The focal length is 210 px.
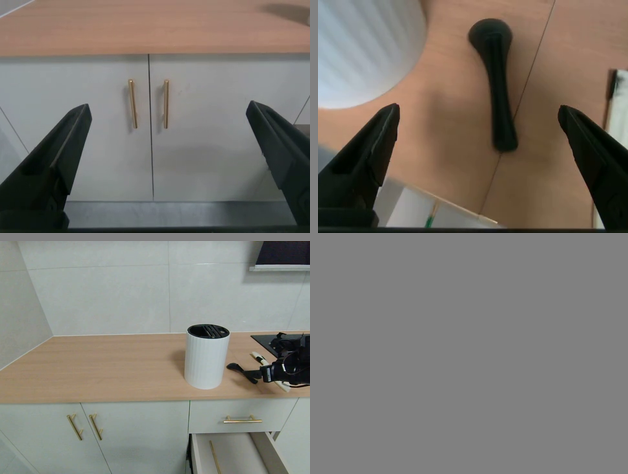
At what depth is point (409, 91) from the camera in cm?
23.0

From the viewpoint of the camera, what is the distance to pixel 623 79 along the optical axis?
214 millimetres

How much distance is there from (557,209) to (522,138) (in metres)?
0.068

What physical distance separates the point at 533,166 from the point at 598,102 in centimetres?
9.8

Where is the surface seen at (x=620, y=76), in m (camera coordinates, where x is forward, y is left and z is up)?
(0.216, -0.147, 0.040)

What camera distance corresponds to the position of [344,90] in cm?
19.6

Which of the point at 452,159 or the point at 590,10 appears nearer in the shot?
the point at 452,159

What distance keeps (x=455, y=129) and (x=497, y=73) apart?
0.074 m

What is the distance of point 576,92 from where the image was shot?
0.227 meters

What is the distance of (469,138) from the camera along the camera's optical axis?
207 millimetres

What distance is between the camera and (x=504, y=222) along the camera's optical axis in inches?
6.97

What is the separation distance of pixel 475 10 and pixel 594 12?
0.511ft

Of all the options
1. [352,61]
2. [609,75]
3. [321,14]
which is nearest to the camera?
[321,14]

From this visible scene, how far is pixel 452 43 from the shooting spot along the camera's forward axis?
25.8 centimetres

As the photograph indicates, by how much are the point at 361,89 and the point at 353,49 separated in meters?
0.052

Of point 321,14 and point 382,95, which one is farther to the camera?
point 382,95

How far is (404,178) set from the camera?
0.629 feet

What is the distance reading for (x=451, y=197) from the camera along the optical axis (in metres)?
0.185

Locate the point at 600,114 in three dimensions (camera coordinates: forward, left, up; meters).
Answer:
(0.215, -0.127, 0.002)

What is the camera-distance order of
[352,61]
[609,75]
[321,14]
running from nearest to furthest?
[321,14] < [352,61] < [609,75]

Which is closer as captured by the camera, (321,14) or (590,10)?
(321,14)

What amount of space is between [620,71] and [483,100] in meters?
0.142

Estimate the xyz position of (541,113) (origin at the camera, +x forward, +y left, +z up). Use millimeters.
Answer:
(217, -69, 3)
